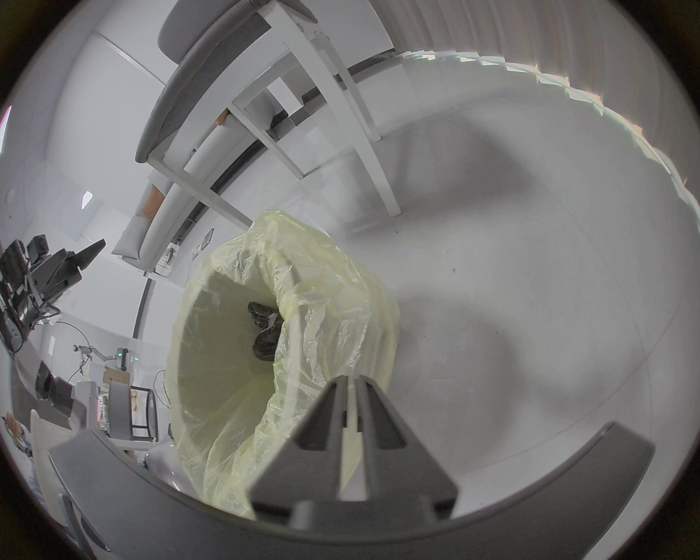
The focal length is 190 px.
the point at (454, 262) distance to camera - 303 millimeters.
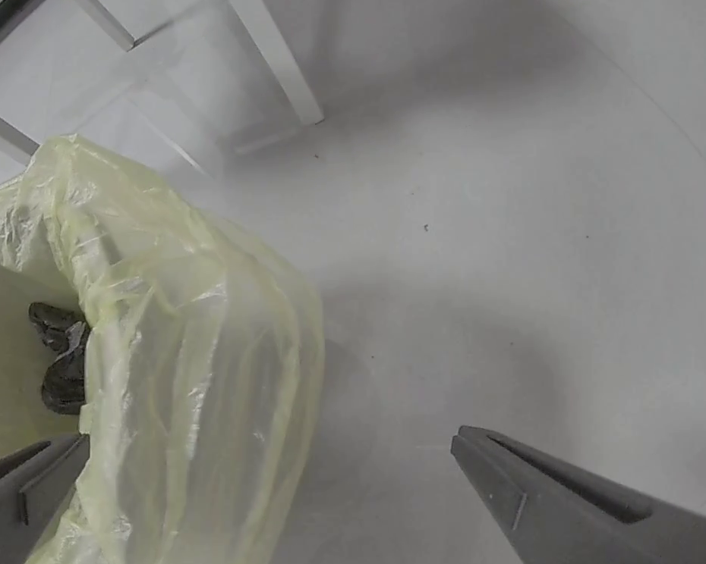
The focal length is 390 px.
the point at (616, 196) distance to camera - 320 millimeters.
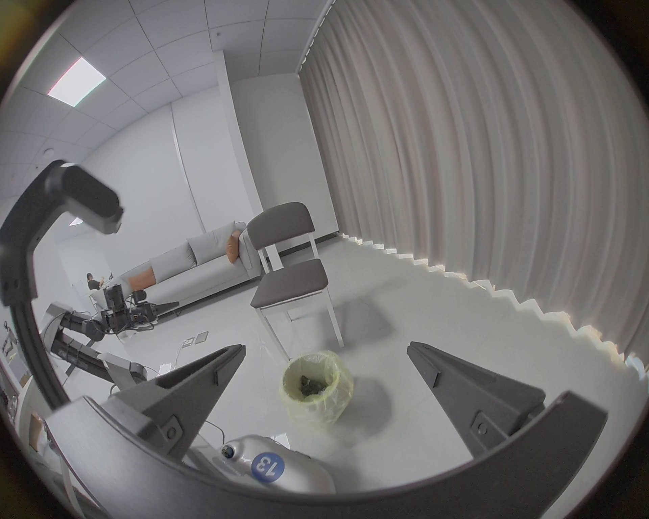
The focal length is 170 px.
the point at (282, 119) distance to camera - 2188 millimeters.
